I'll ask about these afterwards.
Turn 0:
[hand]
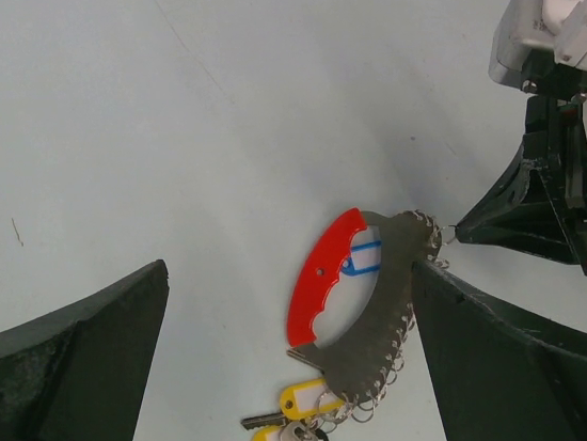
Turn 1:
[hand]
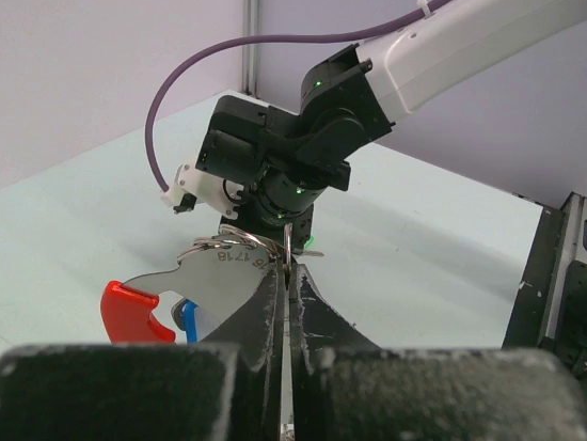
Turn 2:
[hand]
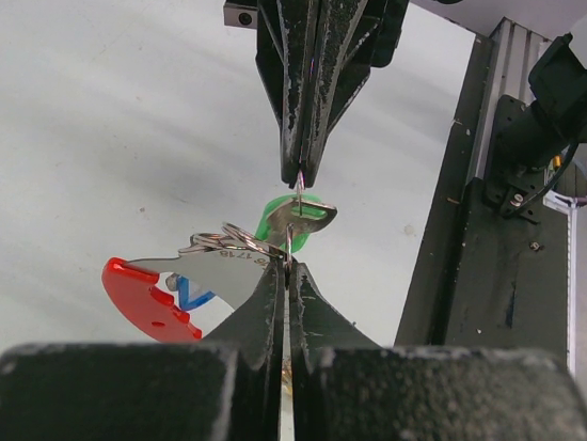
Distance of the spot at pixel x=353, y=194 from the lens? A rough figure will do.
429 millimeters.
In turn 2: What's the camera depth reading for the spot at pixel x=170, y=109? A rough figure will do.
428 millimeters.
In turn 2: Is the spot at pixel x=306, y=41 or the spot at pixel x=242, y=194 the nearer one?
The spot at pixel x=306, y=41.
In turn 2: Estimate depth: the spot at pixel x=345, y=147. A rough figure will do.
459 millimeters.
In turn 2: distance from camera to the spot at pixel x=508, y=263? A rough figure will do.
426 millimeters.
